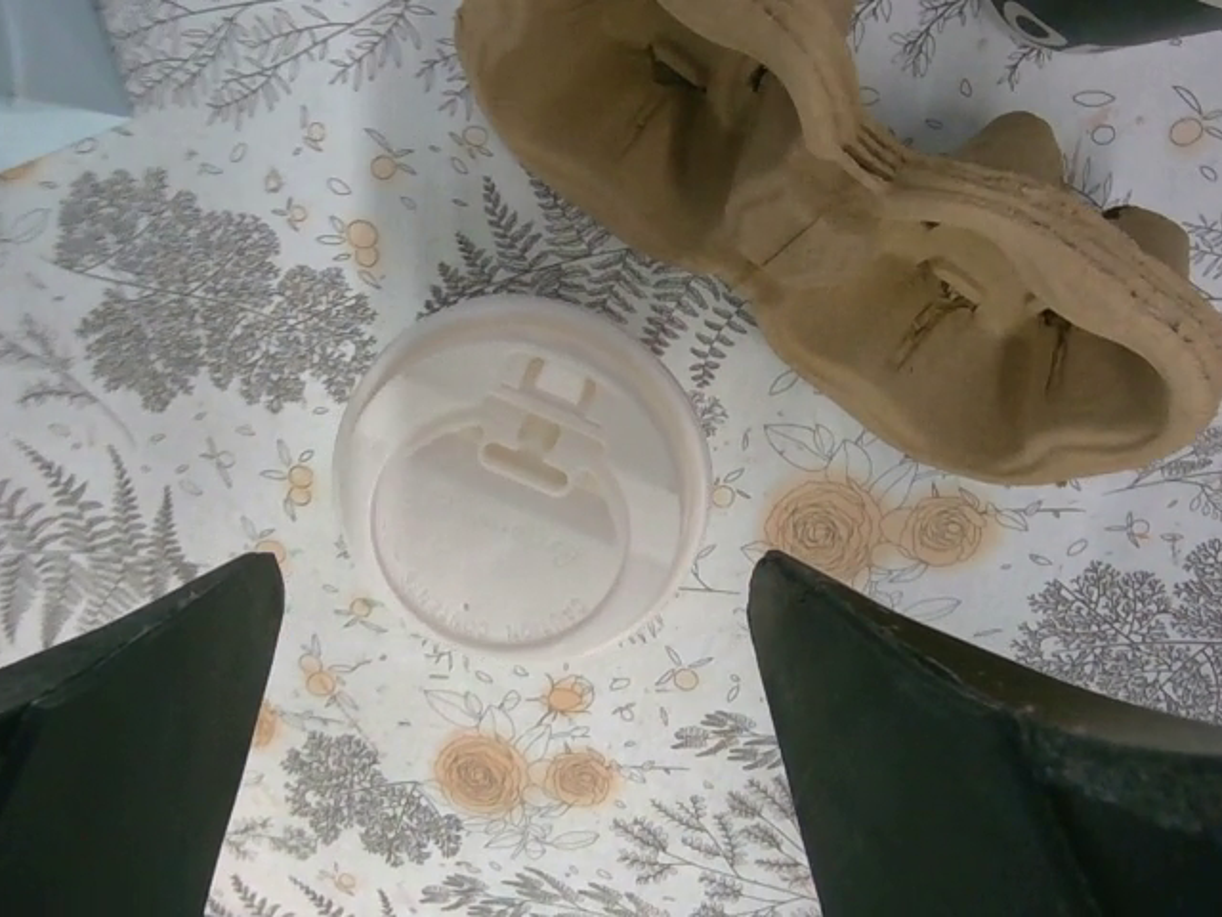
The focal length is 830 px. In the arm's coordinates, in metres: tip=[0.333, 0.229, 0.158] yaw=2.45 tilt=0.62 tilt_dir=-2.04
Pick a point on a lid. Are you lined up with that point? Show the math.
Lid: pixel (522, 457)
Where the gripper would land if it went straight down: (539, 505)
Error right in the picture ≈ -0.003 m
Error up in the picture ≈ 0.012 m
Picture right, in the arm's axes = (cos(yaw), sin(yaw)) = (cos(2.45), sin(2.45)) = (-0.770, 0.638)
Picture up, in the arm's axes = (-sin(yaw), cos(yaw)) = (-0.638, -0.770)
Move = error right · picture right + error up · picture up = -0.003 · (-0.770, 0.638) + 0.012 · (-0.638, -0.770) = (-0.005, -0.011) m
Target = tip + move = (0.333, 0.229) + (-0.005, -0.011) = (0.328, 0.218) m
Distance to move = √((-0.005)² + (-0.011)²) = 0.012 m
Lined up (within 0.02 m)? 0.012 < 0.02, so yes
